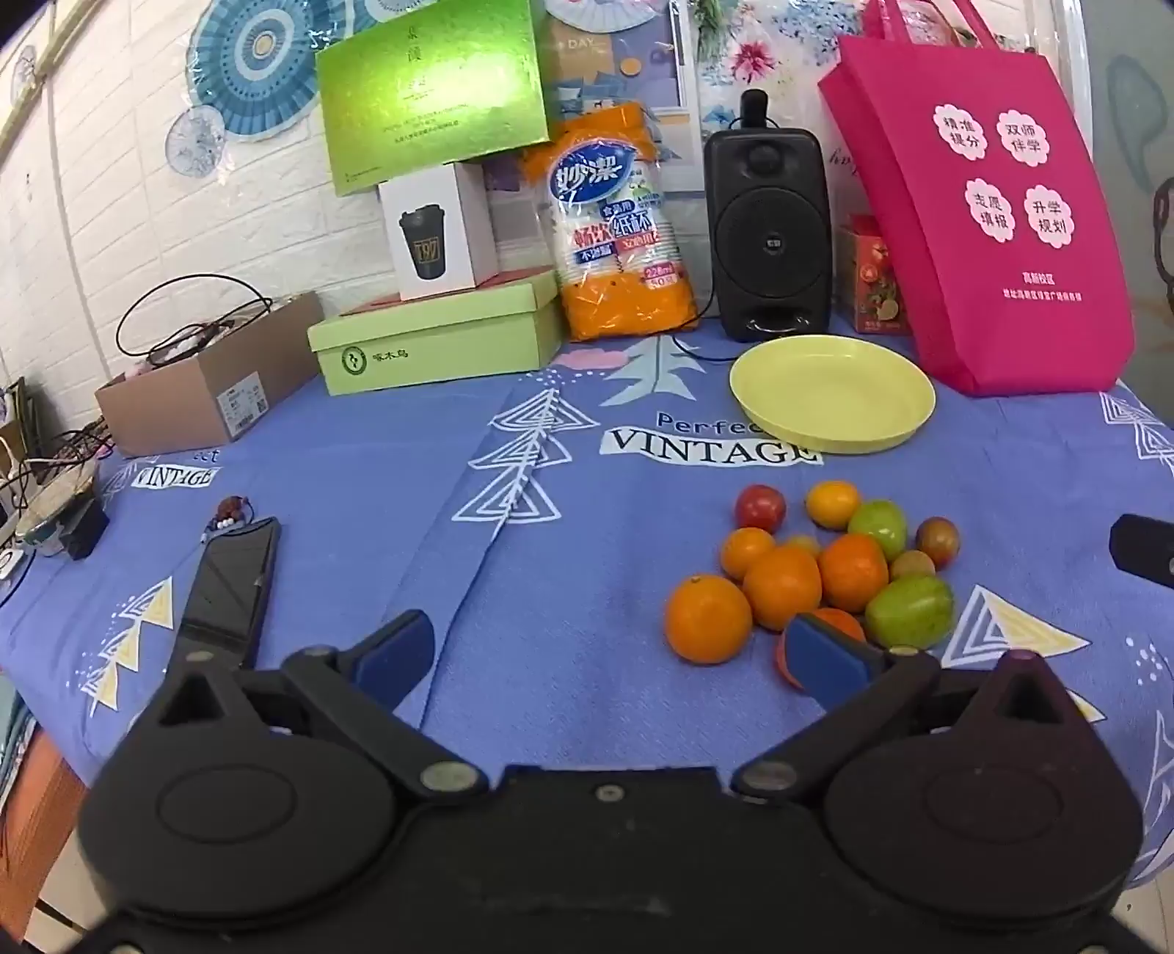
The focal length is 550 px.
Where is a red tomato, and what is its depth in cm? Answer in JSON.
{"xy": [760, 505], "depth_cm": 36.1}
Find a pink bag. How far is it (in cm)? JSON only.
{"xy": [968, 147], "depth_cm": 44.7}
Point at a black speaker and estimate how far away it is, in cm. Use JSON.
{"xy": [764, 177], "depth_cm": 52.4}
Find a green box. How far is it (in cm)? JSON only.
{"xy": [442, 84], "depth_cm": 51.2}
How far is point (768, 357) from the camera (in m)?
0.562
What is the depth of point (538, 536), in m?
0.396
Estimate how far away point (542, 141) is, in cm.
55.3
